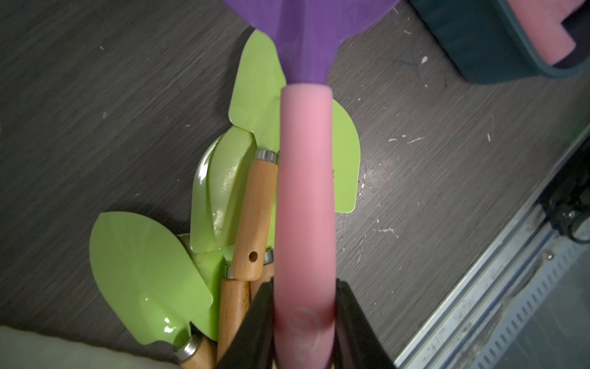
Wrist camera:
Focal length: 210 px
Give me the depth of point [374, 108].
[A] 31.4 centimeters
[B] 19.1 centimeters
B
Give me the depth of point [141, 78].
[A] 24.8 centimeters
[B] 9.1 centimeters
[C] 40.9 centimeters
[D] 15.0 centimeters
D
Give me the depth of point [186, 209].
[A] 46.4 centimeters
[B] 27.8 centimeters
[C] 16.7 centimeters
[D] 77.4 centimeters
C
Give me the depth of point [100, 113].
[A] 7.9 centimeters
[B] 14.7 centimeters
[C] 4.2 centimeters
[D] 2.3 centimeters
B
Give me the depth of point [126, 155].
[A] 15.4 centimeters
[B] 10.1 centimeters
A
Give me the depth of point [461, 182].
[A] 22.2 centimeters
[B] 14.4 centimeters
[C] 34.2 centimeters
A
